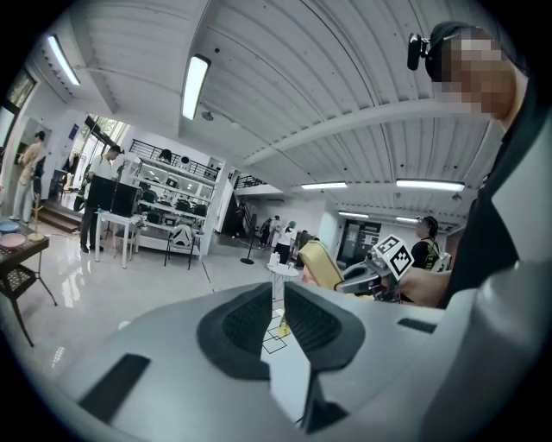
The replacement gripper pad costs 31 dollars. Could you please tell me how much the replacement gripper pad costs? 31 dollars
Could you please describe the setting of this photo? It is a large, bright indoor room that looks like a workshop or lab, with several people in it.
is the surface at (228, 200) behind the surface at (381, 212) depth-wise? yes
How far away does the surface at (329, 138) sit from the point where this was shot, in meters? about 1.86m
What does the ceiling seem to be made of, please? It seems to be made of corrugated metal panels.
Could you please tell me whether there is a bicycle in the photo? No, there isn't.
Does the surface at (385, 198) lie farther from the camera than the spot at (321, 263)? yes
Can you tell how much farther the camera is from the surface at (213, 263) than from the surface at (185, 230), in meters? about 0.65m
